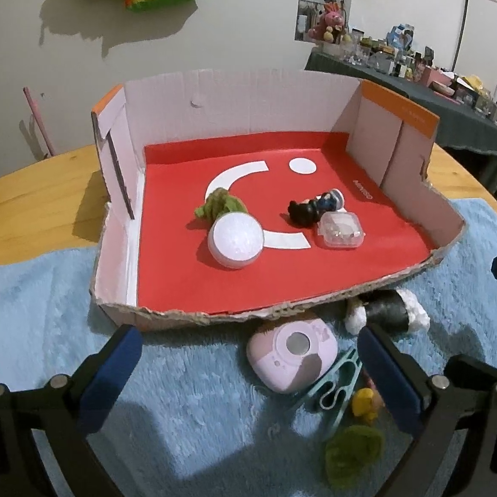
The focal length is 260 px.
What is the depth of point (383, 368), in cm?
8.0
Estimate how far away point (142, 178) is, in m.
0.266
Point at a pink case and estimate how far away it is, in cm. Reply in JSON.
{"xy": [291, 356], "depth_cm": 13.2}
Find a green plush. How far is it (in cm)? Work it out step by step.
Pixel: (221, 207)
Opposite edges: (194, 213), (238, 198)
Span in the image = √((238 − 194)² + (213 − 198)²) = 46 px
True span ≈ 3.7 cm
Depth = focal length × true span / span in the image = 260 × 3.7 / 46 = 20.9 cm
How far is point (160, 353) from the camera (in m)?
0.150
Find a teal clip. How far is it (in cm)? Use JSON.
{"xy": [330, 391], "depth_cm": 13.1}
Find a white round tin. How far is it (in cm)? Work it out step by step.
Pixel: (236, 240)
Opposite edges: (215, 260), (255, 220)
Span in the image = √((255 − 215)² + (260 − 220)²) = 57 px
True span ≈ 4.1 cm
Depth = focal length × true span / span in the image = 260 × 4.1 / 57 = 18.7 cm
